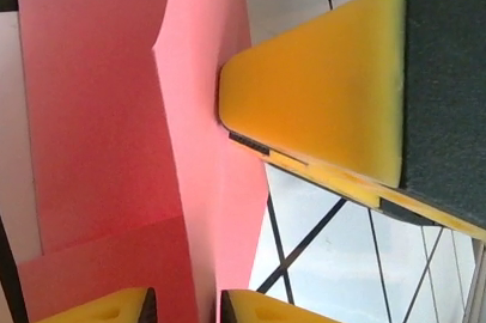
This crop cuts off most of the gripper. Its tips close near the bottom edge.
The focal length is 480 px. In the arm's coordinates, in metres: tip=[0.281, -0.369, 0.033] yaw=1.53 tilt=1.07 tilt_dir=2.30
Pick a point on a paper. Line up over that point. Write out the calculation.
Paper: pixel (101, 64)
Where the gripper would land: (107, 299)
Offset right in the picture ~ -0.006 m
Offset up in the picture ~ 0.055 m
Picture right, in the arm's axes = (cos(yaw), sin(yaw)) = (cos(1.53), sin(1.53)) = (0.041, 0.999)
Picture up, in the arm's axes = (-sin(yaw), cos(yaw)) = (-0.999, 0.041)
Move = offset right * picture right + offset up * picture up = -0.006 * (0.041, 0.999) + 0.055 * (-0.999, 0.041) = (-0.055, -0.004) m
New position = tip + move = (0.281, -0.369) + (-0.055, -0.004) = (0.226, -0.373) m
Length of the move = sqrt((-0.055)**2 + (-0.004)**2) = 0.055 m
Already lined up (within 0.02 m)? 0.055 >= 0.02, so no
